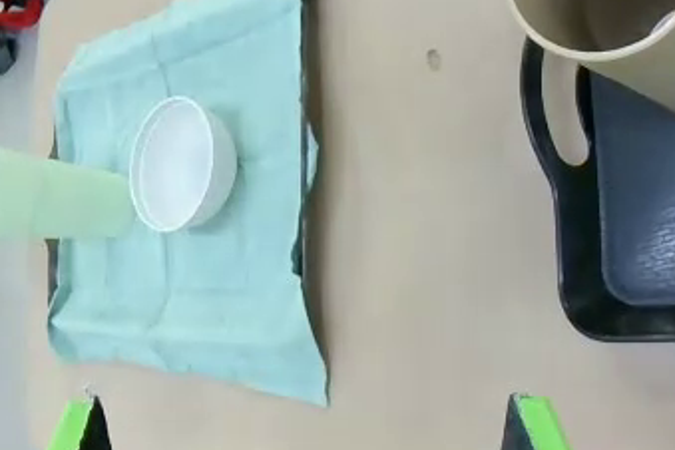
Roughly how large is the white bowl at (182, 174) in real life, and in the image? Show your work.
Physical size ≈ 9.7 cm
Edge pixels: (183, 98), (183, 227)
Size in pixels = 227 - 98 = 129 px
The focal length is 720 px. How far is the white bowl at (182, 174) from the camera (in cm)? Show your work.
Distance from the camera = focal length · physical size / size in pixels = 720 · 9.7 / 129 = 54.1 cm
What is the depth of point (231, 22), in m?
0.521
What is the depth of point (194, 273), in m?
0.521
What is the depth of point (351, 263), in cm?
46.6
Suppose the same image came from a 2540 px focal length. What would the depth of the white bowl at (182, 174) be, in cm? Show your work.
Distance from the camera = focal length · physical size / size in pixels = 2540 · 9.7 / 129 = 191.0 cm
